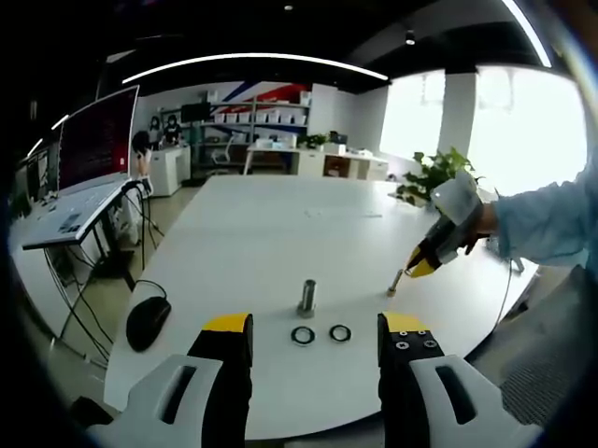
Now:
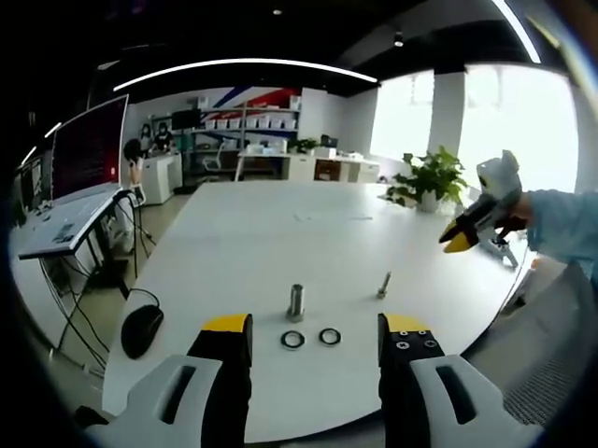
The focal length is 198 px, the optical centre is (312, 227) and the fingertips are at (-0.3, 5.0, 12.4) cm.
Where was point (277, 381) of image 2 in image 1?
[287, 377]
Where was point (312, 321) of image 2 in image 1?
[323, 317]
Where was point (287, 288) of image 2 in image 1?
[299, 284]
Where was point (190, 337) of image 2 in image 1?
[195, 331]
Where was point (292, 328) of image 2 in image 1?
[303, 324]
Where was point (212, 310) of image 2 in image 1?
[222, 303]
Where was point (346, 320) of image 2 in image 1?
[356, 317]
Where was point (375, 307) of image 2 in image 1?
[384, 305]
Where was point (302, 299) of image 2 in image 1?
[314, 294]
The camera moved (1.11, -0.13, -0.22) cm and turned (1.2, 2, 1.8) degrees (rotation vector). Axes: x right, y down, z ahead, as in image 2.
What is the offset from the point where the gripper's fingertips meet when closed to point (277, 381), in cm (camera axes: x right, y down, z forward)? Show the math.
Match in image 1: (287, 377)
Lens distortion: too large to triangulate
Depth ≈ 19.8 cm
Right of the camera ≈ -4.5 cm
Down from the camera ≈ 20.2 cm
From the fingertips = (right, down, depth) - fingertips = (-4.5, 20.2, 19.8) - (-0.3, 5.0, 12.4) = (-4.2, 15.2, 7.4) cm
Between the fingers? no
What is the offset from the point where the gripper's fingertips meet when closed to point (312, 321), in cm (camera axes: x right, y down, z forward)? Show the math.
Match in image 1: (323, 317)
Lens distortion: small
Corrected for the turn = (323, 317) rotated by (-1.2, -2, -1.8) degrees = (319, 322)
Shift in x = 319 - 312 = 7 px, too small to triangulate
Depth ≈ 30.3 cm
Right of the camera ≈ 0.1 cm
Down from the camera ≈ 15.7 cm
From the fingertips = (right, down, depth) - fingertips = (0.1, 15.7, 30.3) - (-0.3, 5.0, 12.4) = (0.4, 10.7, 17.9) cm
Between the fingers? no
